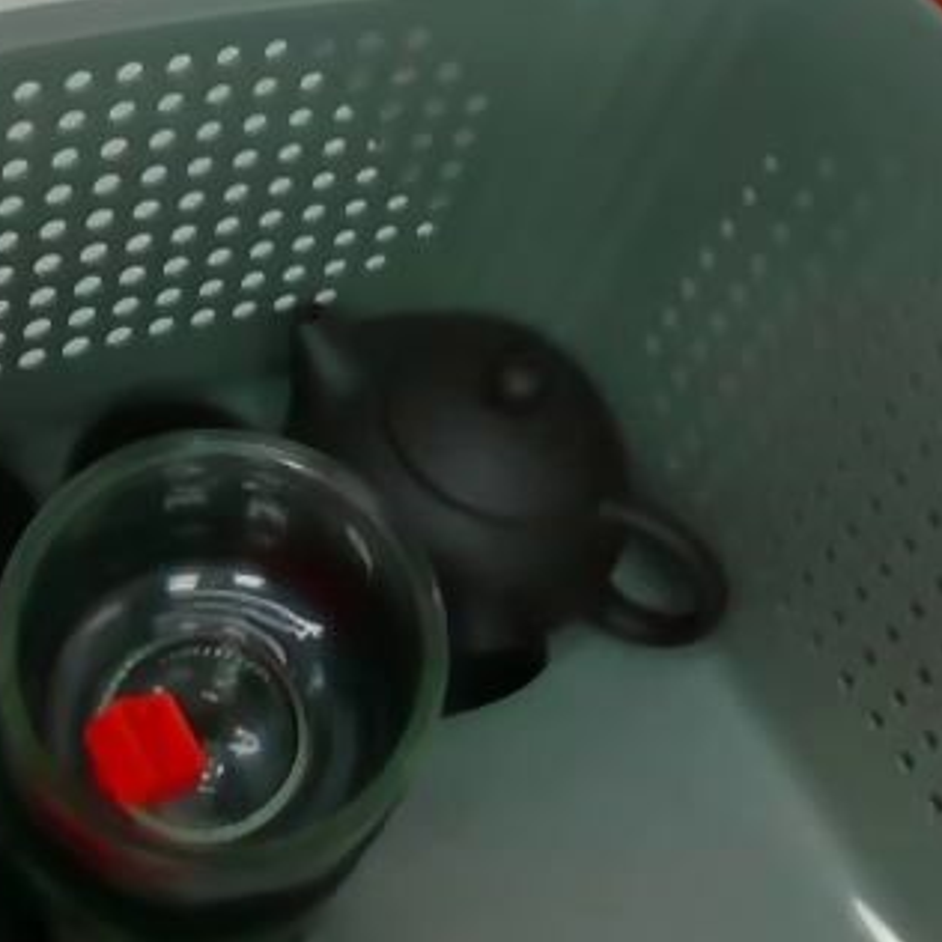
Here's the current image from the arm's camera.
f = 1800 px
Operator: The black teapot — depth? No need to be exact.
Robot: 15 inches.
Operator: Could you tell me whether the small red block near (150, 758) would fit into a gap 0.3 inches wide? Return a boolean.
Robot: False
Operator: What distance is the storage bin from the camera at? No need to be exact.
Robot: 15 inches.
